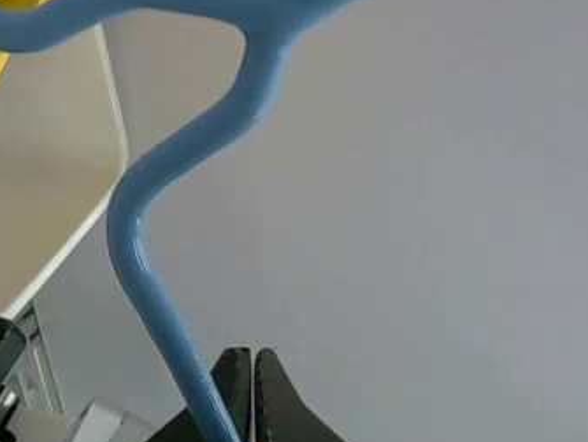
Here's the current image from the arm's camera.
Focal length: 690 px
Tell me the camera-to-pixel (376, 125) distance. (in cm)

It's roughly 61.1 cm from the lens.

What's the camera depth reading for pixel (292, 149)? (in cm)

Approximately 63.7 cm.

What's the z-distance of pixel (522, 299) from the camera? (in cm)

64.8 cm from the camera.

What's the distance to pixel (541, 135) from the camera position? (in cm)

Roughly 58.4 cm.

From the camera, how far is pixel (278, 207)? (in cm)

About 66.4 cm from the camera.

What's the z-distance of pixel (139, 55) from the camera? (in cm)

About 63.0 cm from the camera.

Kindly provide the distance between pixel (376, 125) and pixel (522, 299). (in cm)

21.3 cm or so.

